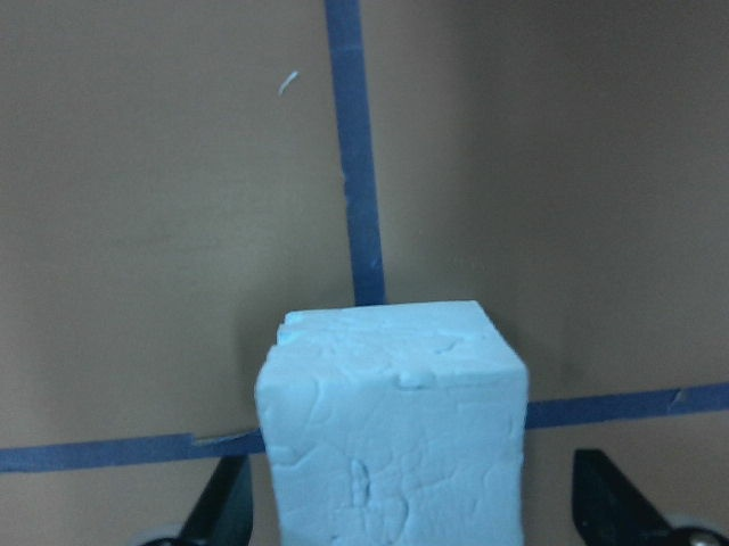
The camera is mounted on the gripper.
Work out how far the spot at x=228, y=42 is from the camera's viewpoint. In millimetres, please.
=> Estimated at 152mm.
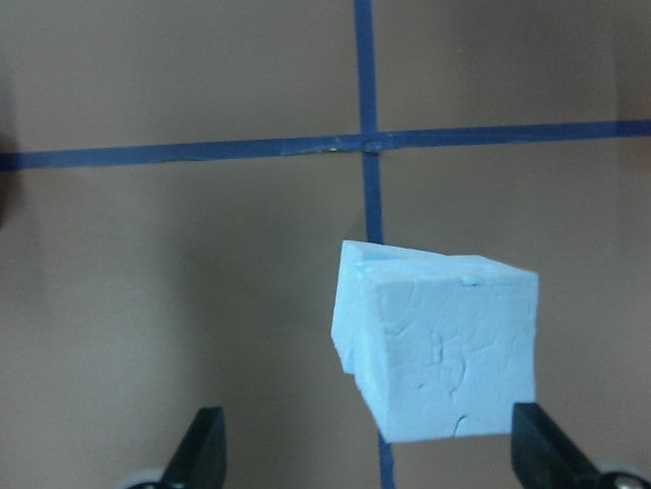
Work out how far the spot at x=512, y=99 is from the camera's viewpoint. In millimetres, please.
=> Estimated at 277mm.
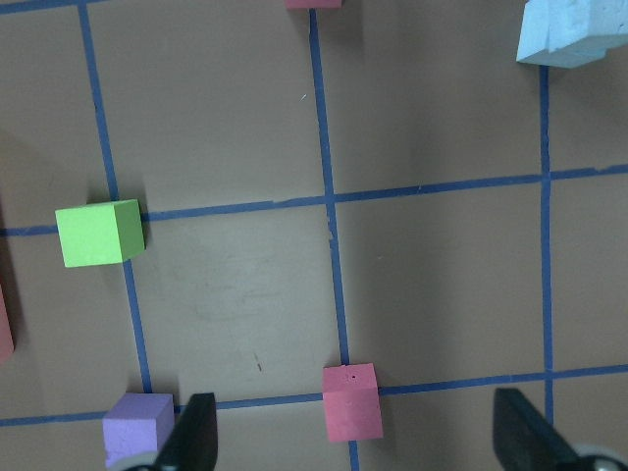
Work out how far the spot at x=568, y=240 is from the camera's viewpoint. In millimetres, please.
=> Estimated at 514mm.
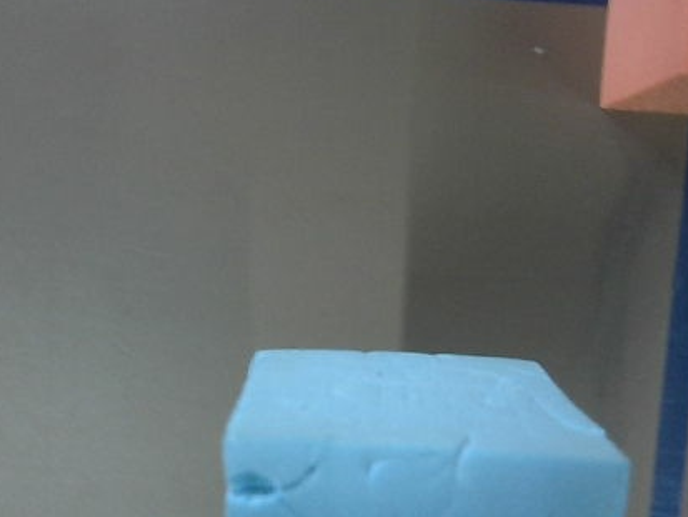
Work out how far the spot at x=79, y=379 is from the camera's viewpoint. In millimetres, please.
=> Estimated at 246mm.
